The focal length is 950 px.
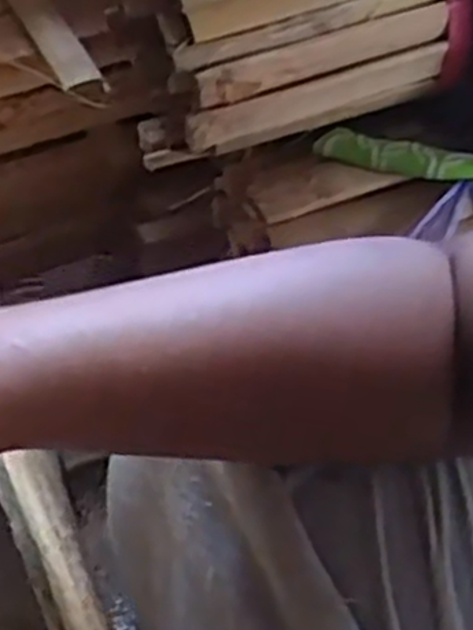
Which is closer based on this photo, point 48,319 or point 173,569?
point 48,319

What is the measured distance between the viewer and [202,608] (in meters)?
0.401

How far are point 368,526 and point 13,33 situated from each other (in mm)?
431

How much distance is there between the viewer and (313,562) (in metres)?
0.383

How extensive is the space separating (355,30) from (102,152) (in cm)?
29.3

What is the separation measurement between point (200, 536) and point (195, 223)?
27.6 centimetres

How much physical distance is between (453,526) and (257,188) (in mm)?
212

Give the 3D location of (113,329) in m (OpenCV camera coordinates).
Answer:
(-0.041, 0.005, 0.311)

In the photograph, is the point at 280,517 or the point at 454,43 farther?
the point at 454,43

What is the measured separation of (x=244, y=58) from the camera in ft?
1.489

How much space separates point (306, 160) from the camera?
1.733 ft

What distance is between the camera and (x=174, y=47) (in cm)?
45.1

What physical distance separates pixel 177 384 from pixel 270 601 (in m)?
0.122

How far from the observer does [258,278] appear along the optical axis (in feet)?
1.201

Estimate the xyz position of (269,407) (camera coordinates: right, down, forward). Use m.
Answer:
(0.012, 0.034, 0.345)

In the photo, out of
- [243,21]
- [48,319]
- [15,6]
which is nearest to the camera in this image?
[48,319]

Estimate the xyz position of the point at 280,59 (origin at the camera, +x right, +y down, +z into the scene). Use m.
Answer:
(0.021, -0.122, 0.461)

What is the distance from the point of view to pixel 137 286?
13.45 inches

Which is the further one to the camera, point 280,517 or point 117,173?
point 117,173

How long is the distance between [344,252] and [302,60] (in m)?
0.125

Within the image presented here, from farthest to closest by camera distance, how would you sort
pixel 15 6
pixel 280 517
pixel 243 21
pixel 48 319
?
pixel 15 6
pixel 243 21
pixel 280 517
pixel 48 319

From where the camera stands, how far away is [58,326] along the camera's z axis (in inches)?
11.88

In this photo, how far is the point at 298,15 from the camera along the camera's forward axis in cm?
46.0
